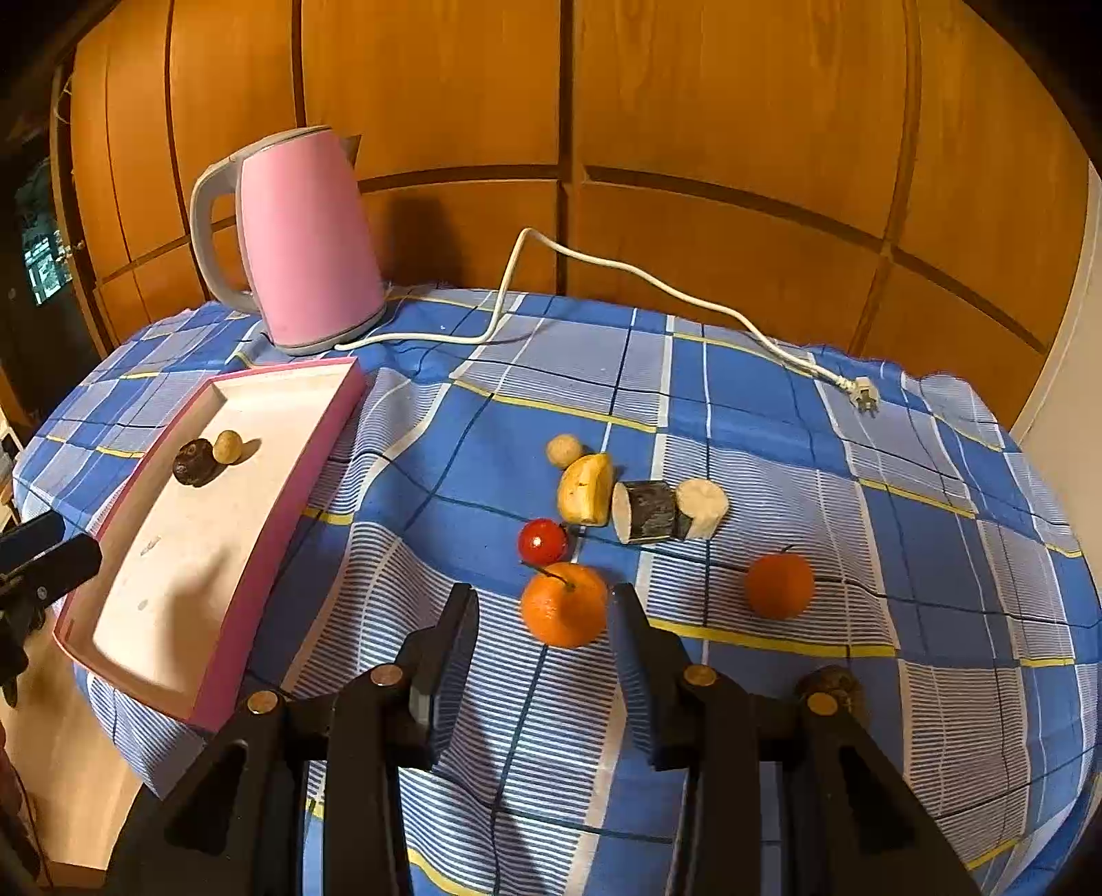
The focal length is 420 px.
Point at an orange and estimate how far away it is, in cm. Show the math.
Location: (560, 614)
Edges: (561, 646), (564, 562)
Apparent size = sqrt((564 - 561)**2 + (646 - 562)**2) = 84 px
Physical size ~ 3.8 cm
Distance from the camera = focal length * physical size / apparent size = 420 * 3.8 / 84 = 19.0 cm
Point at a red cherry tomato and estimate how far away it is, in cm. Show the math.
Location: (541, 542)
Edges: (517, 542), (567, 542)
Apparent size = 567 - 517 = 50 px
Physical size ~ 2.6 cm
Distance from the camera = focal length * physical size / apparent size = 420 * 2.6 / 50 = 21.8 cm
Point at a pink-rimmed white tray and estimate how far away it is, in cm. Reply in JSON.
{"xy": [200, 624], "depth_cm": 17.8}
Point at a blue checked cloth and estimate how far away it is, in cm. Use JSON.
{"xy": [537, 810], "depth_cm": 13.3}
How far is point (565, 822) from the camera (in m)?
0.128
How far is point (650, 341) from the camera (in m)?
0.394
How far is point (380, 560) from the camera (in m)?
0.194
